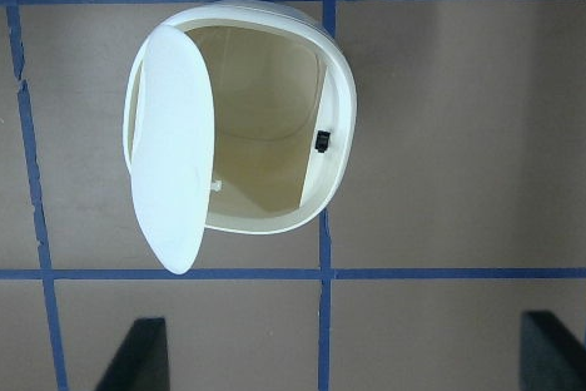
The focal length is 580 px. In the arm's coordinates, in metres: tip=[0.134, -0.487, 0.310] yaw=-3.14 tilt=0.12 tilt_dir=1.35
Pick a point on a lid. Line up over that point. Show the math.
Lid: at (173, 154)
Going straight down, the gripper lands at: (326, 153)
Offset right in the picture: about -0.074 m
Offset up in the picture: about 0.017 m
Picture right, in the arm's axes = (cos(yaw), sin(yaw)) = (cos(-3.14), sin(-3.14)) = (-1.000, -0.002)
Picture up, in the arm's axes = (-sin(yaw), cos(yaw)) = (0.002, -1.000)
Move = offset right * picture right + offset up * picture up = -0.074 * (-1.000, -0.002) + 0.017 * (0.002, -1.000) = (0.074, -0.017) m
Goal = tip + move = (0.134, -0.487) + (0.074, -0.017) = (0.208, -0.504) m
Length of the move = sqrt(0.074^2 + (-0.017)^2) = 0.076 m
Lined up before the move (within 0.02 m)? 0.076 >= 0.02, so no
